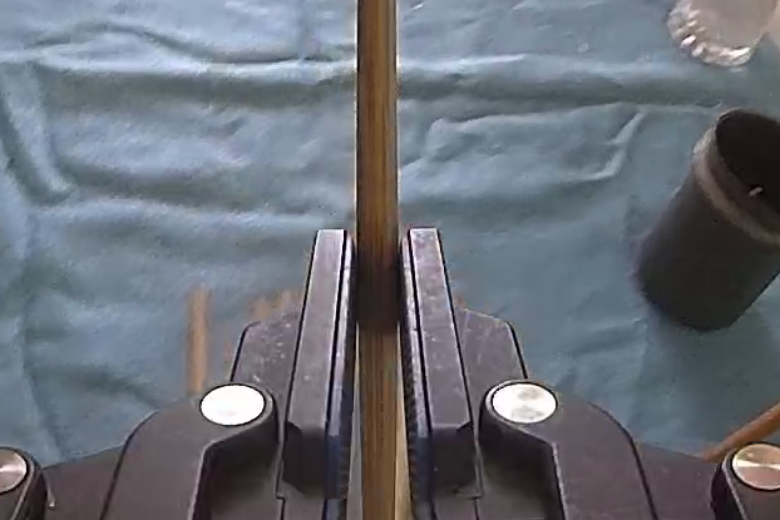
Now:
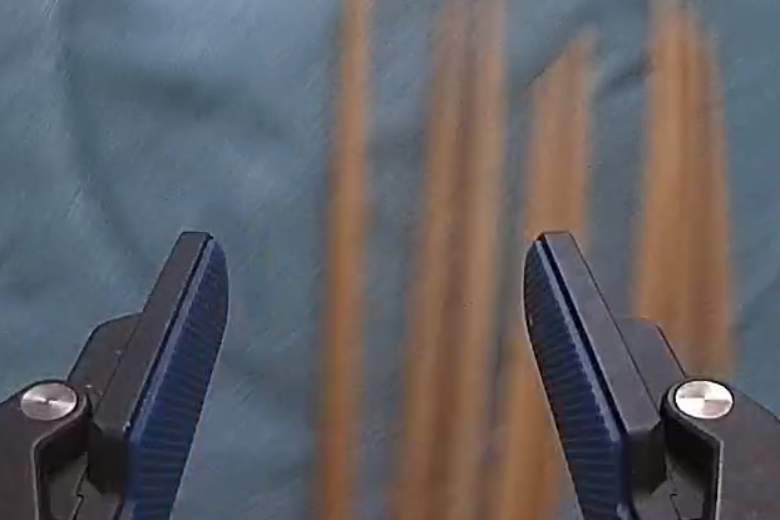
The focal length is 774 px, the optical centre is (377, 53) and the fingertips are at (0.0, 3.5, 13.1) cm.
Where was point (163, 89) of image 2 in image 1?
[89, 379]
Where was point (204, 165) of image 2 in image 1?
[118, 420]
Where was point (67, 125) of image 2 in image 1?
[35, 405]
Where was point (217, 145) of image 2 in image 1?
[125, 408]
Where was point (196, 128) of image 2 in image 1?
[111, 399]
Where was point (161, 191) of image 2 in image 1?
[95, 437]
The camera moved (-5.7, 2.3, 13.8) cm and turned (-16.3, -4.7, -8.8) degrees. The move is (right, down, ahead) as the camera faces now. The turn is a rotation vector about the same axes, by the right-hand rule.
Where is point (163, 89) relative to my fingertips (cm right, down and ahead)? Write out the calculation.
In image 1: (89, 379)
Lens distortion: too large to triangulate
Depth ≈ 19.6 cm
Right of the camera ≈ -5.6 cm
Down from the camera ≈ 0.9 cm
From the fingertips = (right, down, depth) - fingertips = (-5.6, 0.9, 19.6) - (0.0, 3.5, 13.1) = (-5.6, -2.6, 6.5) cm
Would closing now pinch that exact spot? no
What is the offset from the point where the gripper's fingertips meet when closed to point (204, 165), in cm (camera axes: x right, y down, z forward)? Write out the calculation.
In image 1: (118, 420)
Lens distortion: too large to triangulate
Depth ≈ 18.8 cm
Right of the camera = (x - centre x) × depth / focal length = (204 - 377) × 18.8 / 774 = -4.2 cm
Down from the camera = (y - centre y) × depth / focal length = (165 - 53) × 18.8 / 774 = 2.7 cm
From the fingertips = (right, down, depth) - fingertips = (-4.2, 2.7, 18.8) - (0.0, 3.5, 13.1) = (-4.2, -0.8, 5.7) cm
Would closing now pinch that exact spot? no
